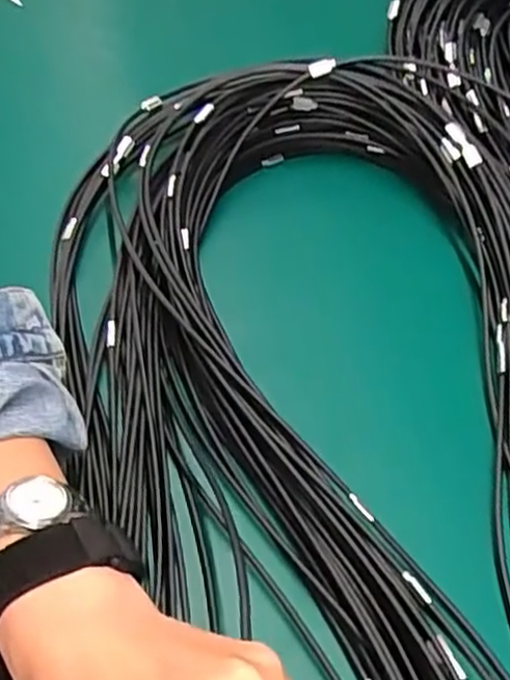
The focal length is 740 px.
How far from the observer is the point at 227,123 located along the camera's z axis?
0.492m

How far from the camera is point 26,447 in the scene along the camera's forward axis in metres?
0.308

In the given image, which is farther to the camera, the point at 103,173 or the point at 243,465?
the point at 103,173

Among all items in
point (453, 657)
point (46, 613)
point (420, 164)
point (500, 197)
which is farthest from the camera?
point (420, 164)

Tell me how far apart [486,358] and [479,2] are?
302 mm

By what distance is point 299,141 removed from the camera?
1.728 feet

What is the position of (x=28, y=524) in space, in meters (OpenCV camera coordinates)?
(-0.084, 0.069, 0.266)

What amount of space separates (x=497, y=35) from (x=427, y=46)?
1.97 inches

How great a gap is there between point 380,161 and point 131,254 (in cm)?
20.2

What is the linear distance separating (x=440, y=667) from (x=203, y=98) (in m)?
0.372

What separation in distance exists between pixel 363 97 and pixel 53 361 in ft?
0.941

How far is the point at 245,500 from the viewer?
378 mm

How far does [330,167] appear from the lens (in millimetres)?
538

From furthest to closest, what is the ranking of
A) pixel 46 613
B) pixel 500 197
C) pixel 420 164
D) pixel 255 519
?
pixel 420 164, pixel 500 197, pixel 255 519, pixel 46 613

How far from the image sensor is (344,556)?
35.2 cm

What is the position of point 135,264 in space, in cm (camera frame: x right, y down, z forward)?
(-7.0, -4.4, 43.2)

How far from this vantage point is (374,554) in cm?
35.0

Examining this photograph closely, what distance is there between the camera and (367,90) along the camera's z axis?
1.693ft

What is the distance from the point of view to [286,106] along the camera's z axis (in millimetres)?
511

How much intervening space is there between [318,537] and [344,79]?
312 millimetres

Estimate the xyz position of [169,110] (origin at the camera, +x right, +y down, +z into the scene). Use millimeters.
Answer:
(-60, -158, 520)

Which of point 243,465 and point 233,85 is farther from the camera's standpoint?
point 233,85

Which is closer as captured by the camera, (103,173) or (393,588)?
(393,588)
